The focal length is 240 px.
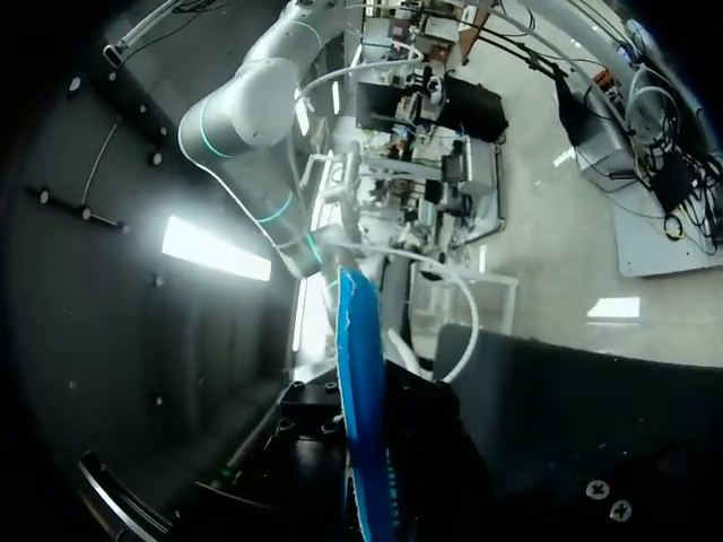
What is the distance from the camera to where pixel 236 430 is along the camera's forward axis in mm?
2931

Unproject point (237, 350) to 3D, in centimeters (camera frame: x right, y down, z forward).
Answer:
(-238.3, 133.0, 375.3)

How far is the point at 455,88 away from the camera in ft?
4.350

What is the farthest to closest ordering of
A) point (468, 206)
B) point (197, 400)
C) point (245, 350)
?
point (245, 350), point (197, 400), point (468, 206)

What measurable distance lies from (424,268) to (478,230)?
816mm

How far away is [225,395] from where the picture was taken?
130.95 inches

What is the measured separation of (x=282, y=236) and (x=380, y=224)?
4.581 metres

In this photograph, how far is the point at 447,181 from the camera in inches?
62.61

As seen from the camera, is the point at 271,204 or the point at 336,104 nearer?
the point at 271,204

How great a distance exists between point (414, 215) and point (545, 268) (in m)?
2.315

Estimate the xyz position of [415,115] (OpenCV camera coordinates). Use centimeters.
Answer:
(37.4, -129.8, 157.1)

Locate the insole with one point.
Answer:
[362,383]

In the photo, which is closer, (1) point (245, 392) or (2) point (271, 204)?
(2) point (271, 204)

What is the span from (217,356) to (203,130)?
395.7cm

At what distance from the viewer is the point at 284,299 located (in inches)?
200.51

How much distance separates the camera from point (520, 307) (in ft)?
3.990

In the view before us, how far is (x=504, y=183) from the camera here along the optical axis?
57.99 inches

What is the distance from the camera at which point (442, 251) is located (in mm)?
2755
